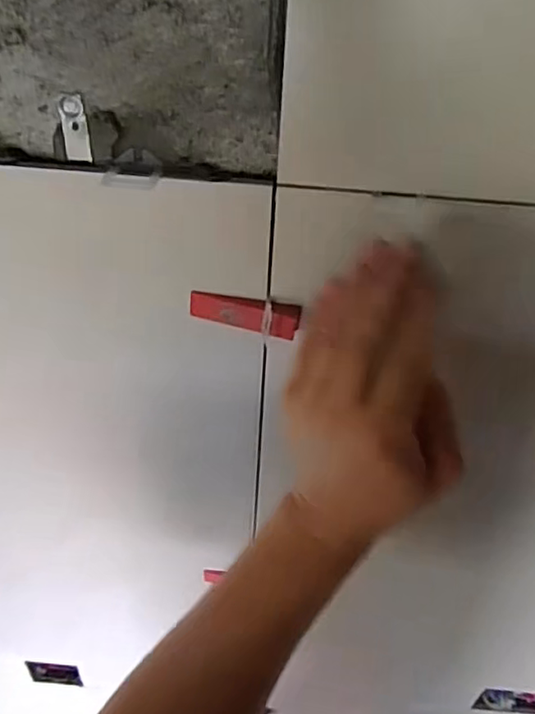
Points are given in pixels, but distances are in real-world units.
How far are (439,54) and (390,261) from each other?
0.854ft

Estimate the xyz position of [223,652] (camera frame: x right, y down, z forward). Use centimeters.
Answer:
(-2.5, 17.0, 34.1)

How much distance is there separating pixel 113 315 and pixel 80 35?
3.093 feet

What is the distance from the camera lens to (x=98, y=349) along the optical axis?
1.253m

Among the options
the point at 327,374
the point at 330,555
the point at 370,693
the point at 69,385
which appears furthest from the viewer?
the point at 69,385

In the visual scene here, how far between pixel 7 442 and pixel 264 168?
39.21 inches

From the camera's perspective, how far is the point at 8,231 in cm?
102.4

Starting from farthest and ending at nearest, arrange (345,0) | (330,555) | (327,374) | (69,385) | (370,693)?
(69,385), (370,693), (345,0), (330,555), (327,374)

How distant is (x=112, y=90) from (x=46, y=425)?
992mm

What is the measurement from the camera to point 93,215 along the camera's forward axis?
1.114 m

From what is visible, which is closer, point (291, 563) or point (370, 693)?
point (291, 563)

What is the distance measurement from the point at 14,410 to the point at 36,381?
71 millimetres

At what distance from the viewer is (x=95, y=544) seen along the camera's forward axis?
1312 mm

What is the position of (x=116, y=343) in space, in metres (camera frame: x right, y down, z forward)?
(-0.325, -0.029, 1.278)

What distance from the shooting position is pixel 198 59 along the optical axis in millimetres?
320

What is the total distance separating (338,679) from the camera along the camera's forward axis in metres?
1.048

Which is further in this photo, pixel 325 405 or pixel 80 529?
pixel 80 529

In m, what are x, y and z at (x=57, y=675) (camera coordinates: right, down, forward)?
(-0.306, 0.464, 0.863)

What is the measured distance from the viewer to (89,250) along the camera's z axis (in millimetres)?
1140

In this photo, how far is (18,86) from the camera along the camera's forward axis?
0.340m

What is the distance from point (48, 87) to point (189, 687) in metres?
0.350

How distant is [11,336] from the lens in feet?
3.722
